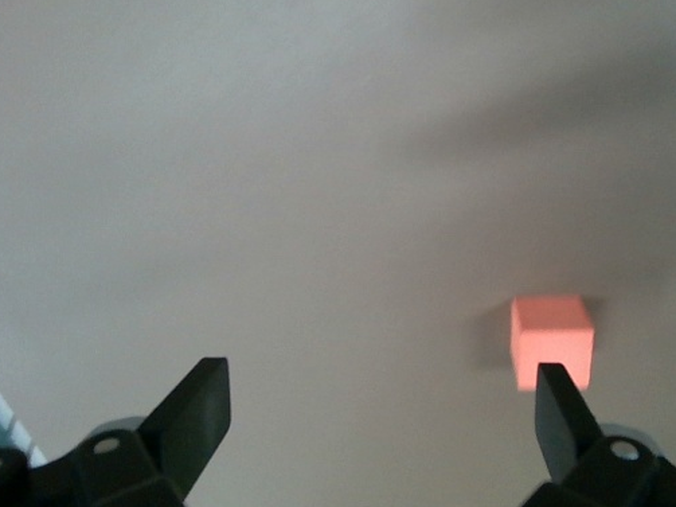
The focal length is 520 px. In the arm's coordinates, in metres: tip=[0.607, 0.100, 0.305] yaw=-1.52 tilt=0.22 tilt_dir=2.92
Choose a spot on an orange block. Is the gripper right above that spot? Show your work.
Orange block: at (551, 327)
Going straight down, the gripper lands at: (425, 158)
Error right in the image ≈ 0.110 m
Error up in the image ≈ -0.141 m
Image right, in the arm's axes = (cos(yaw), sin(yaw)) = (cos(-1.52), sin(-1.52)) = (0.051, -0.999)
Image up, in the arm's axes = (-sin(yaw), cos(yaw)) = (0.999, 0.051)
Move = error right × image right + error up × image up = 0.110 × (0.051, -0.999) + (-0.141) × (0.999, 0.051) = (-0.135, -0.117) m
Goal = tip + move = (0.607, 0.100) + (-0.135, -0.117) = (0.472, -0.017) m
Length of the move = √((-0.135)² + (-0.117)²) = 0.179 m
Lined up (within 0.02 m)? 0.179 ≥ 0.02, so no
